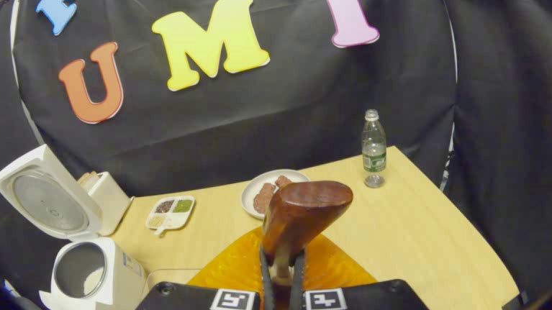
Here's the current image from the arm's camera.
Question: At what distance from the camera does pixel x=309, y=213 appear? Roughly is fine.
Answer: about 80 mm

Question: For this image, determine the depth of pixel x=456, y=206. Roughly is fine.
Answer: about 876 mm

Question: Depth-wise, which is further back, pixel x=290, y=26 or pixel x=355, y=237?
Answer: pixel x=290, y=26

Question: What's the z-distance of pixel x=386, y=252 from the camera? Roughly is fine.
Answer: about 390 mm

